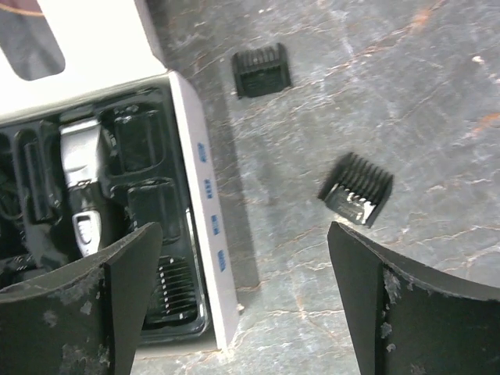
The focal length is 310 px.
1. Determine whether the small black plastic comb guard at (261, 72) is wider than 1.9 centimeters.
Yep
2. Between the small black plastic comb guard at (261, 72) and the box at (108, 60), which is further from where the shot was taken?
small black plastic comb guard
